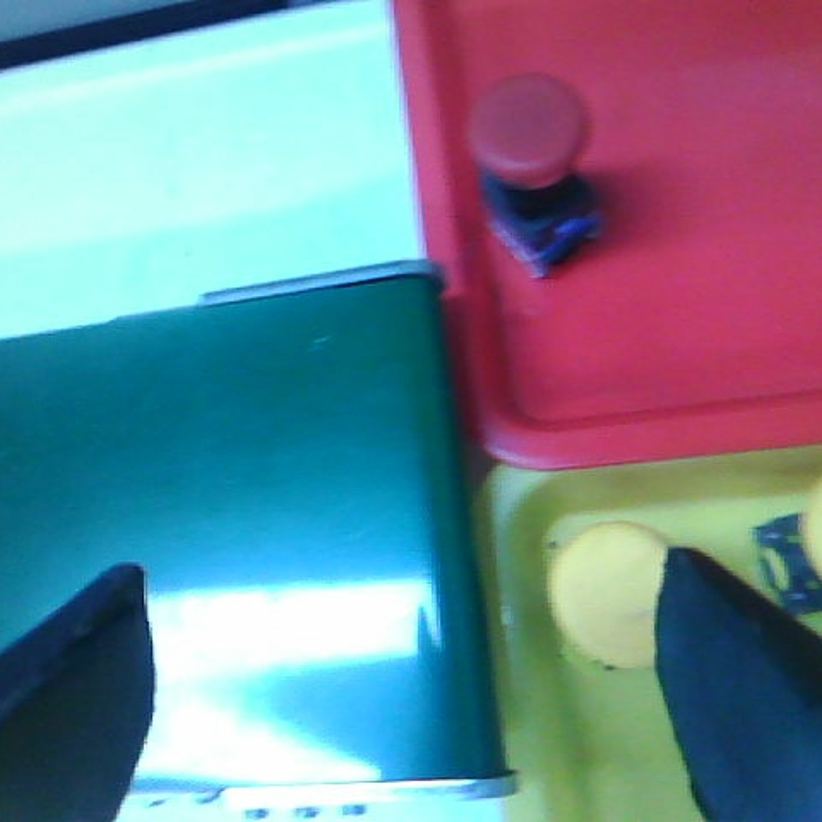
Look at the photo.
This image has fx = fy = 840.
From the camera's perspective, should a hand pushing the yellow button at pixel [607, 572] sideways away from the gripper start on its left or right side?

left

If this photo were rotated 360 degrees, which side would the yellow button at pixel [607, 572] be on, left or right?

right

